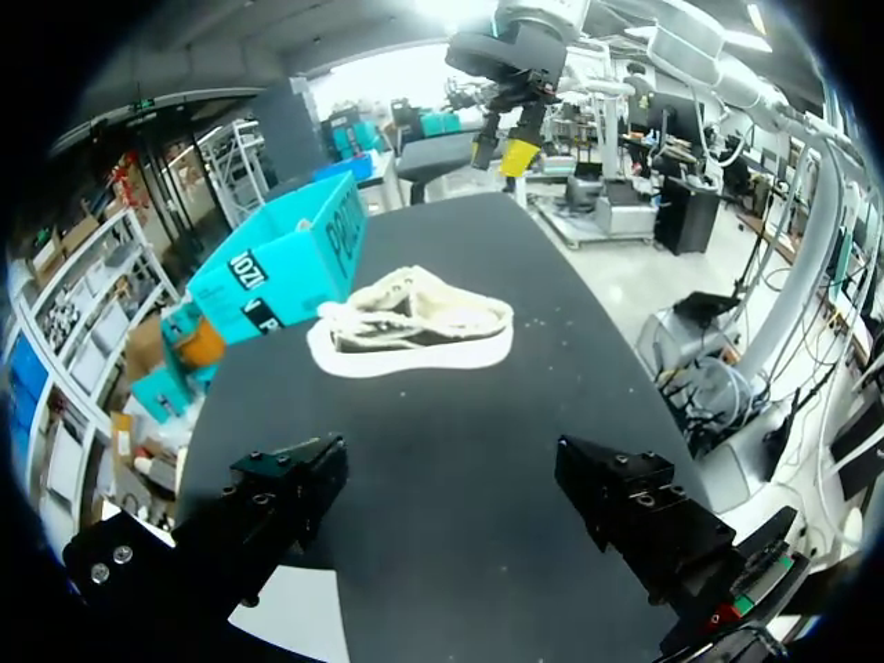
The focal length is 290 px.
Operator: Measured from the camera's view, what's the offset of the sneaker at (409, 321) from the shoebox at (290, 261) in left/right, up/down and forward/back? Answer in centimetres. Count right and up and forward as positive.
Robot: [+20.1, -10.0, -10.3]
Operator: In terms of width, is the sneaker larger than 6.2cm?
Robot: Yes.
